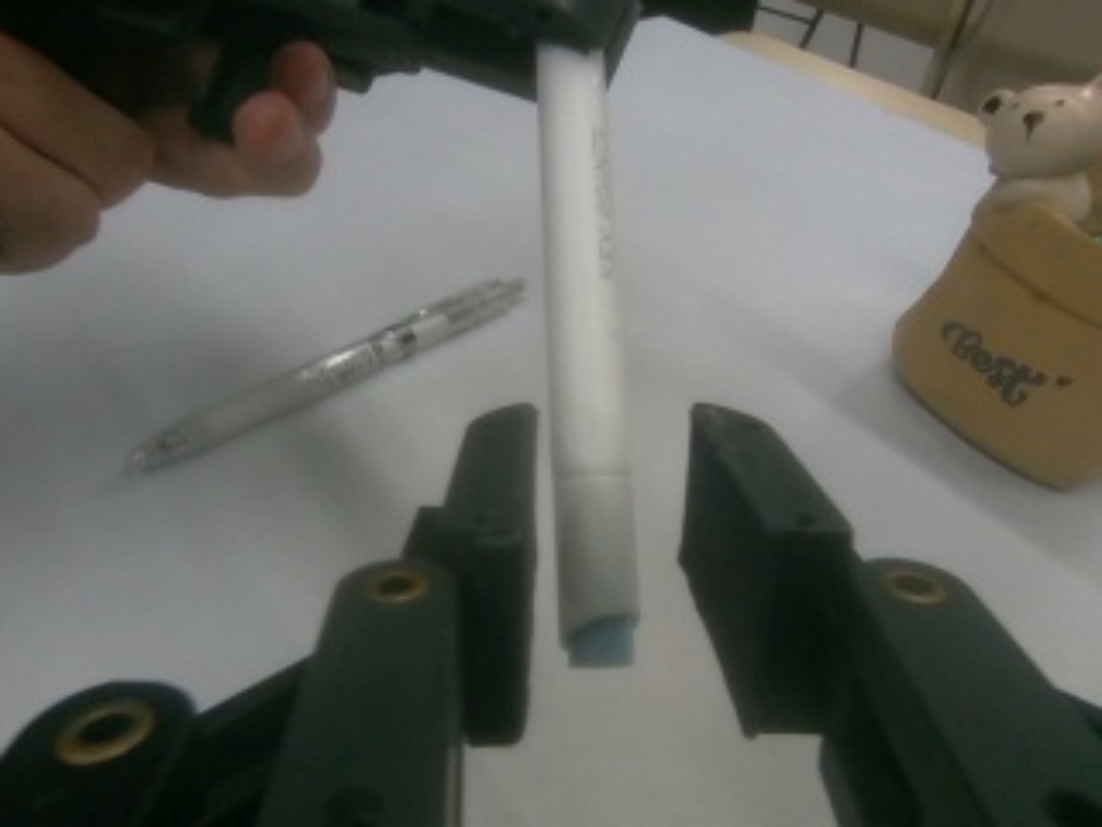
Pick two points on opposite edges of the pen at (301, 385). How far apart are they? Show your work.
Real span ~ 14.5 cm
Edges: (130, 465), (521, 285)
Span in pixels = sqrt((521 - 130)**2 + (465 - 285)**2) = 430 px
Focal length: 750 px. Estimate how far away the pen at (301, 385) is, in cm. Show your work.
Distance from the camera = focal length * real span / span in pixels = 750 * 14.5 / 430 = 25.3 cm
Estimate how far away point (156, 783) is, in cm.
5.1
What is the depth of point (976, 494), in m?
0.228
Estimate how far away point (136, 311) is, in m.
0.274
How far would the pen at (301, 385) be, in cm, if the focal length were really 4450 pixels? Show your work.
Distance from the camera = focal length * real span / span in pixels = 4450 * 14.5 / 430 = 150.1 cm
